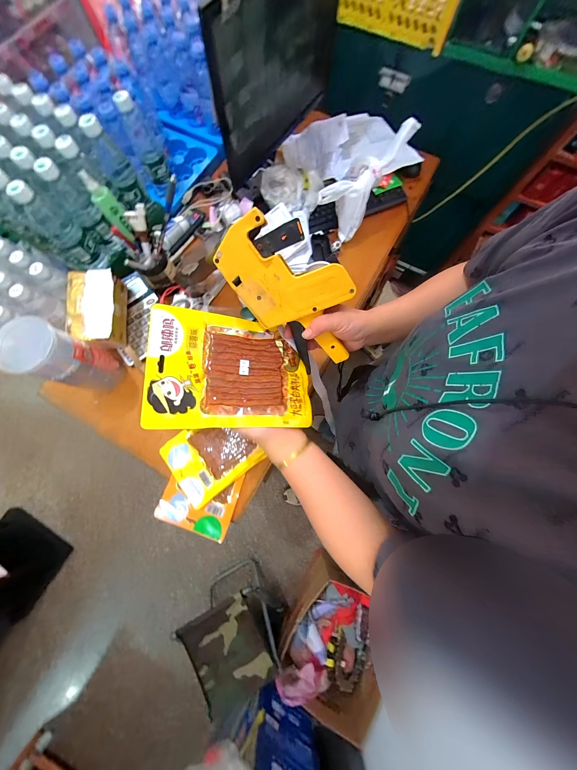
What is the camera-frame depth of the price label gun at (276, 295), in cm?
33.7
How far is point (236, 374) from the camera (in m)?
0.337
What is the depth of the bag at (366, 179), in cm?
61.9
